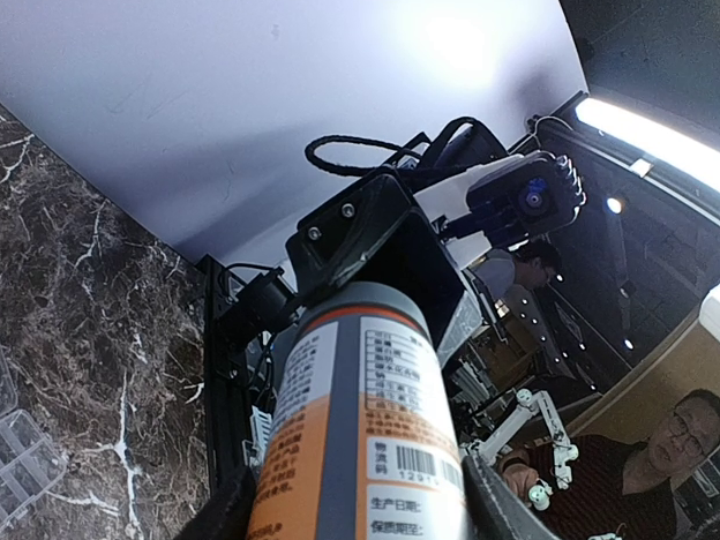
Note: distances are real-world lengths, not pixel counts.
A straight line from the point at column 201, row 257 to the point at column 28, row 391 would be 0.531 meters long.
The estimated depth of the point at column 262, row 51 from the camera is 0.586 meters.
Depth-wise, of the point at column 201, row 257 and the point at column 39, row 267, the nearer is the point at column 39, row 267.
